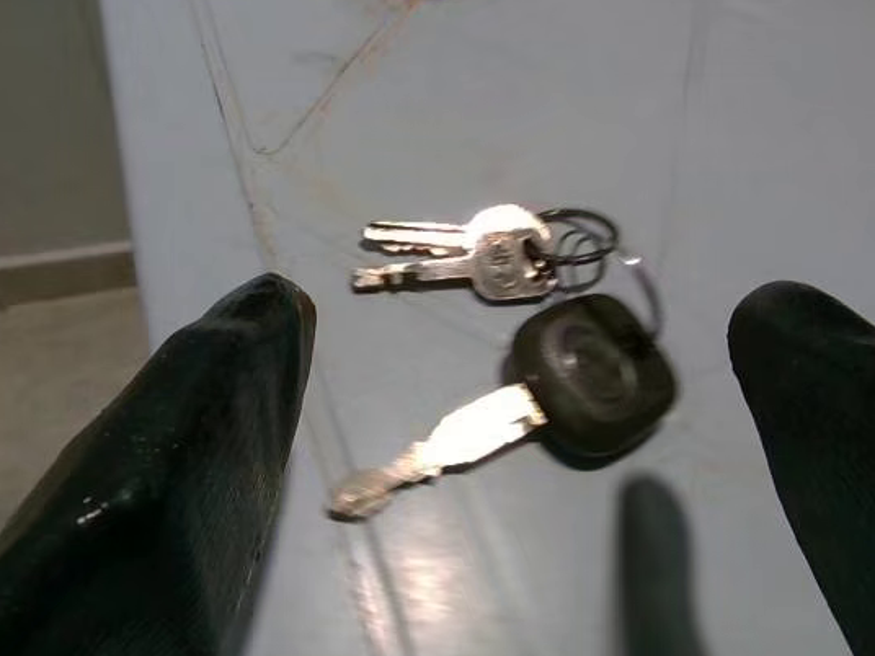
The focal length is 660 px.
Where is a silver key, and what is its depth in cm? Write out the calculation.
Location: (503, 416)
Edge pixels: (330, 504), (534, 401)
Size in the image = √((534 − 330)² + (504 − 401)²) = 229 px
Actual size ≈ 4.5 cm
Depth = focal length × actual size ÷ size in the image = 660 × 4.5 ÷ 229 = 13.0 cm
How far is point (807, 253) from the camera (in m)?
0.19
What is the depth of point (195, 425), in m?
0.06
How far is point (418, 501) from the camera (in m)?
0.12
